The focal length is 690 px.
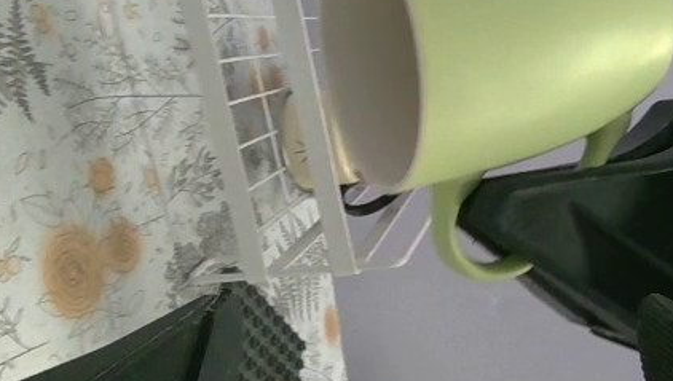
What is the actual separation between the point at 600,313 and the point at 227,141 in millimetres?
250

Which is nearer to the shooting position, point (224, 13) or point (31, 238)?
point (31, 238)

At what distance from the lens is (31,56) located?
0.344 meters

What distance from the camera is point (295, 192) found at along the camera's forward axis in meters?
0.617

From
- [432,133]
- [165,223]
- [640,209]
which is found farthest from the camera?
[165,223]

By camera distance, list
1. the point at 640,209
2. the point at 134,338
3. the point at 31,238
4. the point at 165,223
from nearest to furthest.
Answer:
the point at 134,338 → the point at 640,209 → the point at 31,238 → the point at 165,223

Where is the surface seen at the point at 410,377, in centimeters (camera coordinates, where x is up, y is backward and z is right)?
(-21.4, -77.5, 8.6)

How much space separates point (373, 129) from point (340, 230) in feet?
0.592

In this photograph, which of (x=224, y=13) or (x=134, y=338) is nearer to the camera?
(x=134, y=338)

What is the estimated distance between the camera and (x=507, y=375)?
744 mm

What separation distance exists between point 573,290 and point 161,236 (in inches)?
10.84

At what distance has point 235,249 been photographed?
1.667 feet

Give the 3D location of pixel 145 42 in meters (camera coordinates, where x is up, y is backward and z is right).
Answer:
(0.089, -0.437, -0.112)

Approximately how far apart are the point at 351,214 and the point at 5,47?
292mm

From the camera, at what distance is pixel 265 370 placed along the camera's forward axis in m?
0.504

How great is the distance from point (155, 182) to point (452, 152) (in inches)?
10.96

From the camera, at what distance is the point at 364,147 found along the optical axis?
22.1 cm

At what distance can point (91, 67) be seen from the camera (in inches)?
15.17

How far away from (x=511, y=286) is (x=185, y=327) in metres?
0.654

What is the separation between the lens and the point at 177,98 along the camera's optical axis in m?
0.466

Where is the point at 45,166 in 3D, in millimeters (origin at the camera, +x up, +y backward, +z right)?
(11, -342, -133)

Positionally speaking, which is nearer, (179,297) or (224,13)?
(179,297)

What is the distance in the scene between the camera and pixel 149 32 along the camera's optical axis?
44.4 cm
